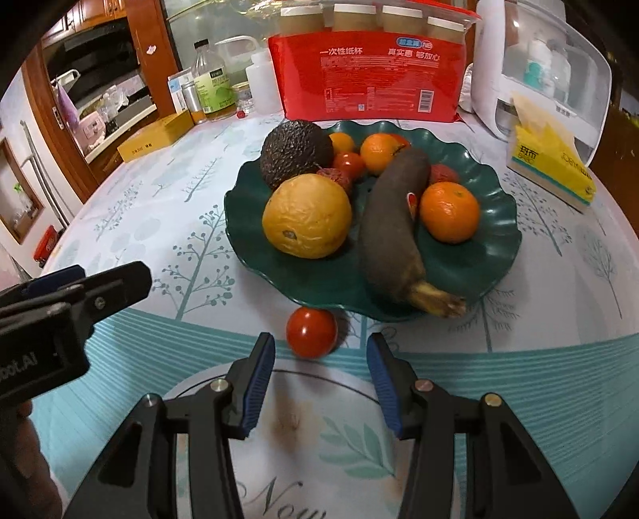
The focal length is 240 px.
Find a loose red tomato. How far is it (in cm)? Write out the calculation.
Pixel: (312, 332)
Edges: (285, 331), (337, 335)
Apparent size = √((337 − 285)² + (335 − 331)²) = 52 px
Physical size ≈ 2.6 cm
Depth = focal length × physical size / apparent size = 240 × 2.6 / 52 = 12.0 cm
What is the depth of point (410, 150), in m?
0.170
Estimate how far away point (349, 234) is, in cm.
17.0
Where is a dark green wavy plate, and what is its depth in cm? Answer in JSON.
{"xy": [495, 248], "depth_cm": 13.7}
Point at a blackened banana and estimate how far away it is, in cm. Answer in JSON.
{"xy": [393, 224], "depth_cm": 13.1}
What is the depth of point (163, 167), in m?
0.312
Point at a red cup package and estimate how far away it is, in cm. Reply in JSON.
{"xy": [372, 76], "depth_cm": 24.5}
